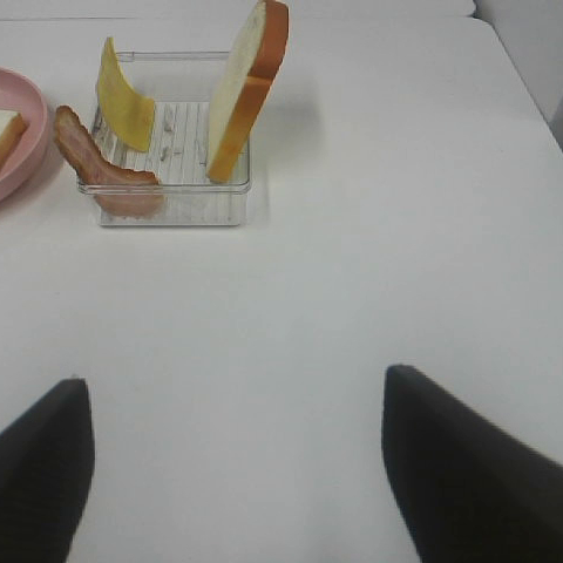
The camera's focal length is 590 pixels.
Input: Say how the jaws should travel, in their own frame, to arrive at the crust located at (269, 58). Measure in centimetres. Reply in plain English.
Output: 3.3 centimetres to the right, 5.8 centimetres up and 31.7 centimetres forward, relative to the hand.
